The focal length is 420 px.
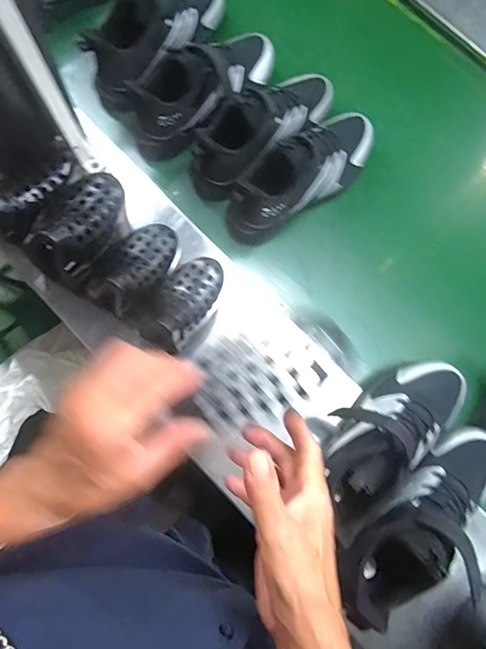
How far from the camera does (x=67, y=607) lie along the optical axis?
0.865 feet

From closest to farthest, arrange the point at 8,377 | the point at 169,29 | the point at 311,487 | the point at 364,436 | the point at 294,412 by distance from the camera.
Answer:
the point at 311,487 → the point at 294,412 → the point at 364,436 → the point at 169,29 → the point at 8,377

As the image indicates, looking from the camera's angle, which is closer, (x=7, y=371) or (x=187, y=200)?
(x=187, y=200)

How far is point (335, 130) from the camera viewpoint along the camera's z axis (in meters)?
0.64

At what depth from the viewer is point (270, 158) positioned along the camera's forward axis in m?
0.62

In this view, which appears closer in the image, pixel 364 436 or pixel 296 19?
pixel 364 436

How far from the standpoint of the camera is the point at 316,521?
305mm

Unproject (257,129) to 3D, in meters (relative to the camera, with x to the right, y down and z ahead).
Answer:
(0.020, -0.271, 0.587)

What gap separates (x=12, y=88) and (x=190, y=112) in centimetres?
23.2

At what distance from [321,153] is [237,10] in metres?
0.39

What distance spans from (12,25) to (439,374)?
2.072ft

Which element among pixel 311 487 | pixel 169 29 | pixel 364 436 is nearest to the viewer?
pixel 311 487

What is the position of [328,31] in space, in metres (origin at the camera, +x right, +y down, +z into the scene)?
(0.153, -0.521, 0.753)

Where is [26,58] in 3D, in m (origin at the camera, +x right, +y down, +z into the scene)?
(-0.244, -0.299, 0.476)

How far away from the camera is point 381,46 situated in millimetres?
729

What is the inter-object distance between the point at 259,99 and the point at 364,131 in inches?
6.82

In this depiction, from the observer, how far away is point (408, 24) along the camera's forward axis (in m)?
0.73

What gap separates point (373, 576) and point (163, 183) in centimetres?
63.6

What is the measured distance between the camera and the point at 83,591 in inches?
11.34

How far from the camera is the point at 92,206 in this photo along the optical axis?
0.51 metres

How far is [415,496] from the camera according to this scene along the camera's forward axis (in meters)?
0.49

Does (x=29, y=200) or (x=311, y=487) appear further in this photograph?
(x=29, y=200)

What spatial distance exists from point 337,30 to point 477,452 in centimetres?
72.7
